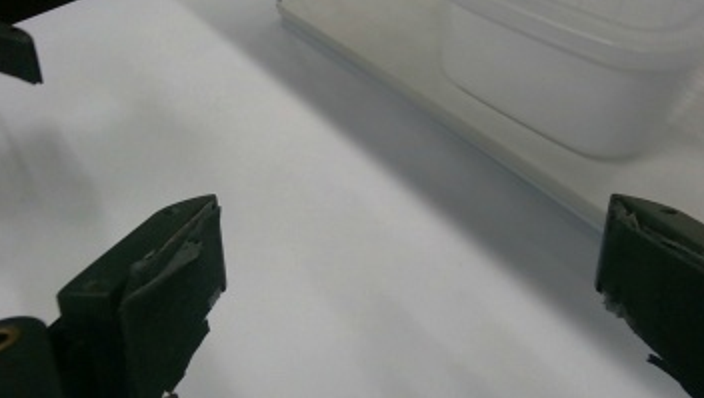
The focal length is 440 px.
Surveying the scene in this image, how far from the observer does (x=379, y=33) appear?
11.23 inches

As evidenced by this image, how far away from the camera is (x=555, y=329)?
16.9 centimetres

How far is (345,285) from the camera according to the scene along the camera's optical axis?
7.72 inches

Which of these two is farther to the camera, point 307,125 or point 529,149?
point 307,125

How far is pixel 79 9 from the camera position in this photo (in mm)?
379

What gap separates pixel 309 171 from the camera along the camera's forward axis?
24.1 centimetres

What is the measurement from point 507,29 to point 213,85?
196 millimetres

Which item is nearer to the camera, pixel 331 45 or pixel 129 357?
pixel 129 357

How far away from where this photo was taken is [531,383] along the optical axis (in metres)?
0.159

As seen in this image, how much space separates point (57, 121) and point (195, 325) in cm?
28.0

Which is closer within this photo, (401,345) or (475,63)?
(401,345)

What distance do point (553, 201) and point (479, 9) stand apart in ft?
0.316

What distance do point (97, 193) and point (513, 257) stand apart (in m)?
0.226

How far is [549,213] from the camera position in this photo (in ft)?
0.658

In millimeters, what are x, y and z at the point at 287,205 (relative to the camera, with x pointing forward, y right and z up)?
(228, -34, -3)

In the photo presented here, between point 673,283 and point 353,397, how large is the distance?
0.413 feet

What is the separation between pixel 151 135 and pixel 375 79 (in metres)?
0.145

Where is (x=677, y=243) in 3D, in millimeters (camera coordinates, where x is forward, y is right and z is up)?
(72, 56, -8)

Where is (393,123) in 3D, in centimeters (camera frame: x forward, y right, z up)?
(25.3, 2.4, 4.5)

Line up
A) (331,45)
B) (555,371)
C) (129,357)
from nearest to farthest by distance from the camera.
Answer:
(129,357), (555,371), (331,45)

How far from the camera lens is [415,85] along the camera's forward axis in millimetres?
249

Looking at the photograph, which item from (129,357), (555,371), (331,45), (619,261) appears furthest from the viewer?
(331,45)

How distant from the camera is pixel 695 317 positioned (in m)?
0.068
